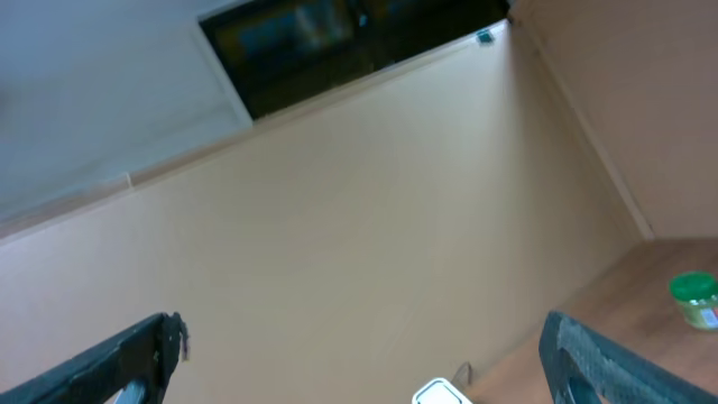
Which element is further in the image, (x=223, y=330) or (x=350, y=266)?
(x=350, y=266)

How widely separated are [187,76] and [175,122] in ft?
1.002

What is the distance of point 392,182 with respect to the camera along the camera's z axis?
88.4 centimetres

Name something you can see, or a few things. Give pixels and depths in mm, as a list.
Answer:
- small green-lidded jar [695, 302]: 636 mm

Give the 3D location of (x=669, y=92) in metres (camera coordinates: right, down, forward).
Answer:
(0.736, -0.262, 0.855)

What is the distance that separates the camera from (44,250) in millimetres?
675

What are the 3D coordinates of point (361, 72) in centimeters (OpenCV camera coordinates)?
(1.6, -98.8, 275.8)

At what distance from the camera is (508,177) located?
975mm

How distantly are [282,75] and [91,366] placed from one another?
2.706m

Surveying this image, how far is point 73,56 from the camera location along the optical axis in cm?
204.0

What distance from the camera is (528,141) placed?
1.009m

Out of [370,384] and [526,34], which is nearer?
[370,384]

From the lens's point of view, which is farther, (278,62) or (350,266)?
(278,62)

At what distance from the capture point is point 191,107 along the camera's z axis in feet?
7.223

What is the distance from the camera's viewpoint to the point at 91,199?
2.327 feet

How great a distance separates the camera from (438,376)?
0.842m

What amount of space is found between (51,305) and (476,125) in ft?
3.336

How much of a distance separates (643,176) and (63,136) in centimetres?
262.3
